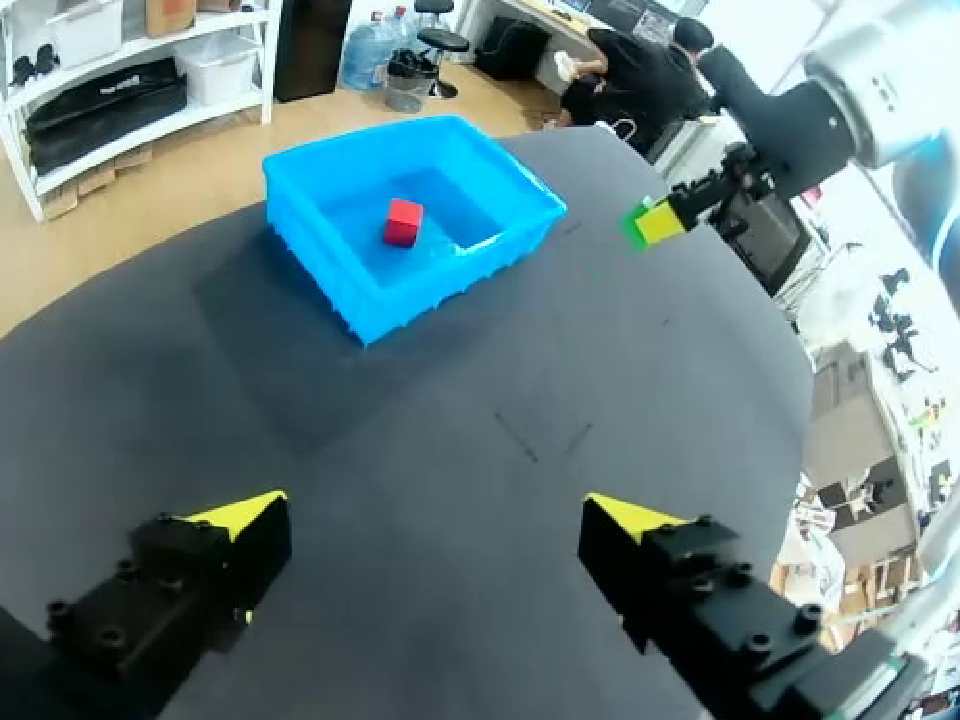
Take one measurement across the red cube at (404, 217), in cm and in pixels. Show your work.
True size: about 4.3 cm
Edges: (398, 248), (408, 200)
Size in the image = sqrt((408 - 398)^2 + (248 - 200)^2) = 49 px
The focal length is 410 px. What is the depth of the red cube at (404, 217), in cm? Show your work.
Distance from the camera = focal length * true size / size in the image = 410 * 4.3 / 49 = 36.0 cm
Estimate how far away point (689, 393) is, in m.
0.39
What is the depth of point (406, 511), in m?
0.25
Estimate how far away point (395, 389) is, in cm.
29.3
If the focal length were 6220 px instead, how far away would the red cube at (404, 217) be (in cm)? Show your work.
Distance from the camera = focal length * true size / size in the image = 6220 * 4.3 / 49 = 545.8 cm
